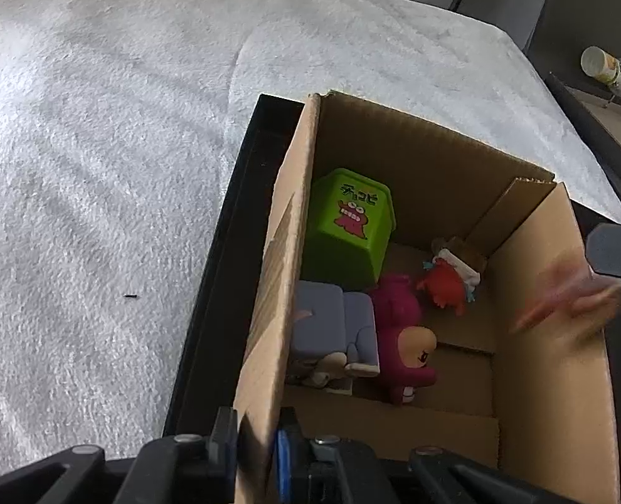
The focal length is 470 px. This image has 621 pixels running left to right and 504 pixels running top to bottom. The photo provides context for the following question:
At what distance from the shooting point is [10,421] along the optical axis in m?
0.18

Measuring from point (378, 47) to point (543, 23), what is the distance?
432 millimetres

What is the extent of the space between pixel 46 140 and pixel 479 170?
0.948 feet

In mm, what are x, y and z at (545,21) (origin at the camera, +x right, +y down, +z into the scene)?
(425, -418, 684)

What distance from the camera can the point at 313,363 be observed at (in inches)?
8.02

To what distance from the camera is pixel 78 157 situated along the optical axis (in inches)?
11.45

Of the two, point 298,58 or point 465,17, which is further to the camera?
point 465,17

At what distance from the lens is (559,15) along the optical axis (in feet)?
2.22

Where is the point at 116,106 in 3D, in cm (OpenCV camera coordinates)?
(-14.9, -11.8, 33.3)

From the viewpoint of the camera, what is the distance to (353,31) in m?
0.50

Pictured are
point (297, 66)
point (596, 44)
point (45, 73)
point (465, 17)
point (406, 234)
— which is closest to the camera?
point (406, 234)

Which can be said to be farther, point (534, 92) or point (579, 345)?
point (534, 92)

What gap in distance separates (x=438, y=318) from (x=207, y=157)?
189mm

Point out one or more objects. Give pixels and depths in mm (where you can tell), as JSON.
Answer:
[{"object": "green tin", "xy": [350, 232], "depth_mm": 231}, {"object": "cardboard box", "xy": [271, 326]}, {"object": "black tray", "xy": [200, 315], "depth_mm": 224}]

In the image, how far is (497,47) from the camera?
0.59 metres

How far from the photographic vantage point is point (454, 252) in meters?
0.28

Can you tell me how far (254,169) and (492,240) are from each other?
162 millimetres

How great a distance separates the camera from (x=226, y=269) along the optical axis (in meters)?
0.25
